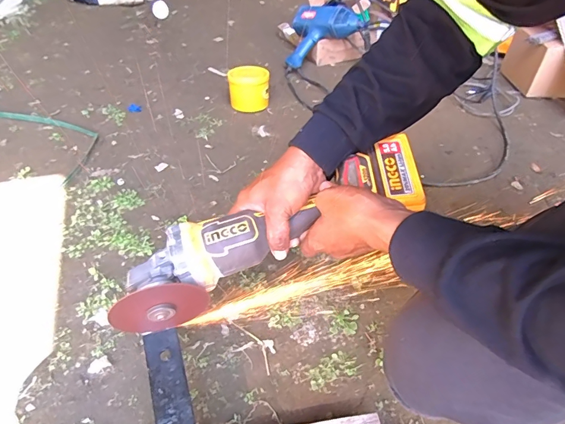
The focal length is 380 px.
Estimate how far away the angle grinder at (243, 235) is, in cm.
43.2
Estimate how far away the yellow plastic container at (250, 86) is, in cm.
107.8
